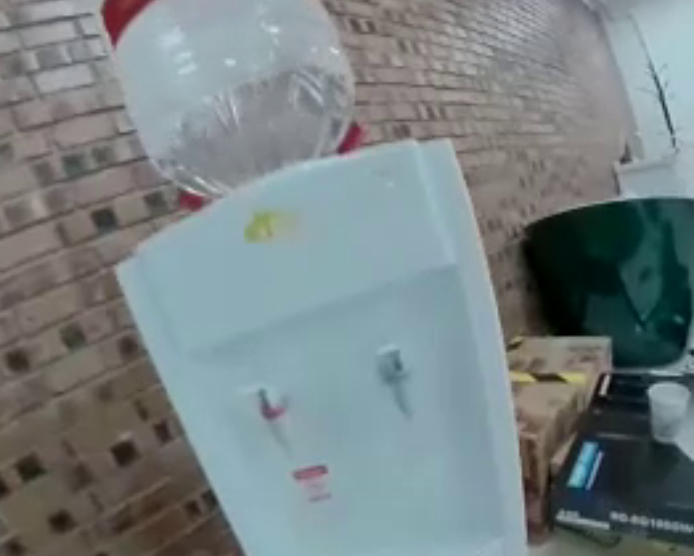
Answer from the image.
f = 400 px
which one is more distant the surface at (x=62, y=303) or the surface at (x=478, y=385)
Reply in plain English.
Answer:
The surface at (x=62, y=303) lies farther out.
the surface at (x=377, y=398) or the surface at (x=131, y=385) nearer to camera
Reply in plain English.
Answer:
Closer: the surface at (x=377, y=398)
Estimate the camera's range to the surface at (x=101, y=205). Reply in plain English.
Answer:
Close to 671 mm.
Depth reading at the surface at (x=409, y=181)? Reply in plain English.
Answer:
I'd estimate 321 mm.
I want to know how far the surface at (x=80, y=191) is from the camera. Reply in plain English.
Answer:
I'd say 649 mm.
